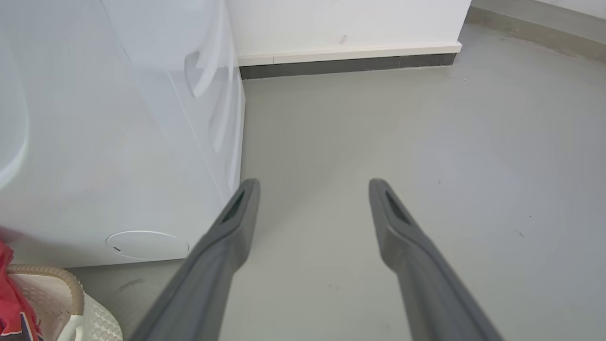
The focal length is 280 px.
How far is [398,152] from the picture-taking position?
65.9 cm

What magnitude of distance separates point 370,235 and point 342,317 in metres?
0.157

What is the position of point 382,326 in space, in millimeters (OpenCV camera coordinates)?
(125, 246, 423)

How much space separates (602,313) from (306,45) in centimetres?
89.1

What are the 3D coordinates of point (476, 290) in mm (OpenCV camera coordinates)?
(294, 203, 449)

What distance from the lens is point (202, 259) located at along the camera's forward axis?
0.075 meters

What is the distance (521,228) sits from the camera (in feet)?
1.706

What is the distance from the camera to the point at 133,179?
0.989ft

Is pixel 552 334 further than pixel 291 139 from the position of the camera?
No

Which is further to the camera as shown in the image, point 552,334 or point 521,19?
point 521,19

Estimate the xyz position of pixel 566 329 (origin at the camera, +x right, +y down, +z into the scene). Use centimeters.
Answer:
(42.2, 25.4, 40.4)

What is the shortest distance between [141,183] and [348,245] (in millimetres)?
358

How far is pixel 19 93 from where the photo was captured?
209mm

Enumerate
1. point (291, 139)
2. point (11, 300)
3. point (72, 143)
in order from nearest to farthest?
point (72, 143) < point (11, 300) < point (291, 139)

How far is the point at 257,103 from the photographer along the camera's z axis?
2.654ft

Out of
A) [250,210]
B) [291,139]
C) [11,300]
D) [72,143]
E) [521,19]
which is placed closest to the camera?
[250,210]

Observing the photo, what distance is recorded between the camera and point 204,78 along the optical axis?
0.405m

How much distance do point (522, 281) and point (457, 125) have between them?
405mm

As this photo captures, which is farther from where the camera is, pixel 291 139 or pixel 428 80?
pixel 428 80

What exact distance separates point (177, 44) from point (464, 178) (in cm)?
60.5

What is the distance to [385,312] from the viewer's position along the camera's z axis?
43.6 cm

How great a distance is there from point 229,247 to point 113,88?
0.678 feet

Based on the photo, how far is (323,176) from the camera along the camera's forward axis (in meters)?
0.619
